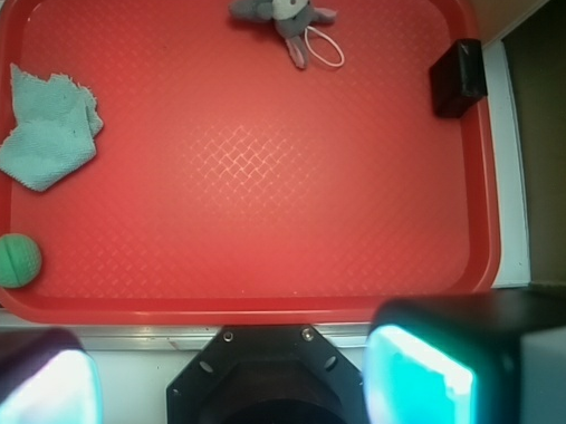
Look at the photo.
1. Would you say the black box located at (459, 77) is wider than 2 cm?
yes
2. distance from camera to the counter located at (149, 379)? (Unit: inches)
11.2 in from the camera.
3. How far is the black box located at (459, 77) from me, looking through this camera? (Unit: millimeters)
Maybe 265 mm.
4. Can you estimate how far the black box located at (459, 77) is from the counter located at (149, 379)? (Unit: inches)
approx 13.0 in
